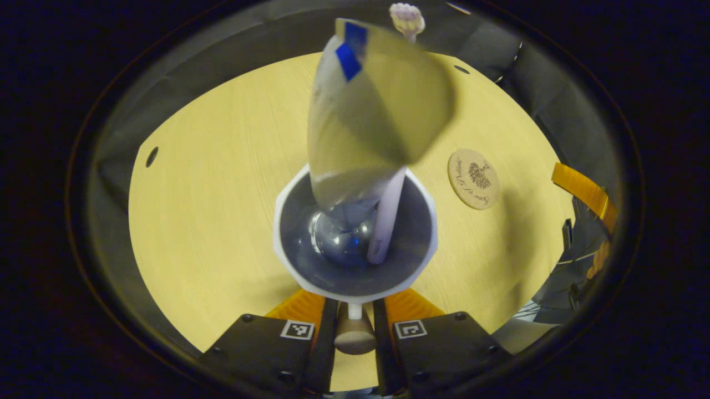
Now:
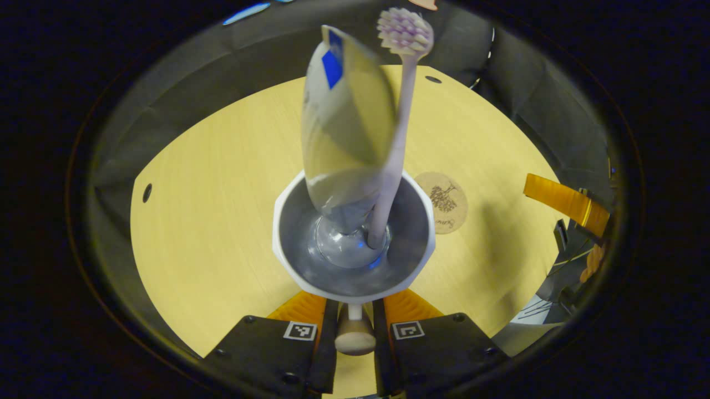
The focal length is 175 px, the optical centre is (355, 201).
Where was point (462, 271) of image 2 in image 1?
[491, 249]
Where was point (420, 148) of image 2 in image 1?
[458, 126]
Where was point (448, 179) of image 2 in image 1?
[483, 158]
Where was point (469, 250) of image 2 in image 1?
[498, 229]
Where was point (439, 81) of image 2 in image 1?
[467, 72]
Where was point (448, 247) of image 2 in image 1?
[482, 223]
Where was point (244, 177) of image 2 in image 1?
[275, 133]
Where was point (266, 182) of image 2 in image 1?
[302, 138]
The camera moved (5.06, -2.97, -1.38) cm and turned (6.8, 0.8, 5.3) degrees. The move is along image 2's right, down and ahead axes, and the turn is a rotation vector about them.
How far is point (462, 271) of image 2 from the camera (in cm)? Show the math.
In image 1: (491, 249)
Lens distortion: too large to triangulate
Estimated depth ≈ 19.5 cm
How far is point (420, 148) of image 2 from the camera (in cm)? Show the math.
In image 1: (458, 126)
Lens distortion: too large to triangulate
Estimated depth ≈ 27.6 cm
